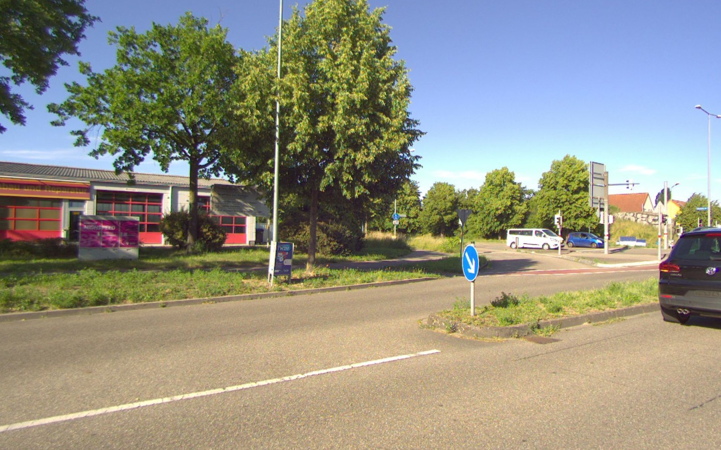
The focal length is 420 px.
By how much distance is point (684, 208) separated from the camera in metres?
59.6

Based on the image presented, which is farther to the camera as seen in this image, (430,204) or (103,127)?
(430,204)

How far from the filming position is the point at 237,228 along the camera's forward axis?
32290 millimetres

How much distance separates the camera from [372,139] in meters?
11.9

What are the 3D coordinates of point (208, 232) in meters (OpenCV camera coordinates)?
(-7.13, 0.35, 19.65)

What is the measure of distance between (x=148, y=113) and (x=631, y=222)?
6864 centimetres

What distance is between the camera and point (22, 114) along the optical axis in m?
10.2

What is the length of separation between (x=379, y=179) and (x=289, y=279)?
4319mm

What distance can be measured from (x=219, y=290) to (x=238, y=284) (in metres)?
0.90

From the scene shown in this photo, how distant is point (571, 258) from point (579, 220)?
127 feet

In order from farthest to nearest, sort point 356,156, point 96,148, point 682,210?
1. point 682,210
2. point 96,148
3. point 356,156

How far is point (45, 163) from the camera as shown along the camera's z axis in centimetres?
3032

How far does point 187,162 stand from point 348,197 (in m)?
9.20

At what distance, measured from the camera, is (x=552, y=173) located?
62329 millimetres

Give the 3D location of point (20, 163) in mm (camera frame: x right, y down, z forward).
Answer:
(-23261, -4066, 28493)

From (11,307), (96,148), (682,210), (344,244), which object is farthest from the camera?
(682,210)

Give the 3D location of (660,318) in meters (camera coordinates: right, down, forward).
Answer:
(5.33, 1.60, 7.56)

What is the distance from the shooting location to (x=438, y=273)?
54.3ft

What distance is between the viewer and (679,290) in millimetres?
6490

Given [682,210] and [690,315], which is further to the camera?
[682,210]

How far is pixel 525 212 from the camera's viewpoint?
231 ft

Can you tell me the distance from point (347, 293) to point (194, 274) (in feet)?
13.6

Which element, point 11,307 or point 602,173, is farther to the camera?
point 602,173
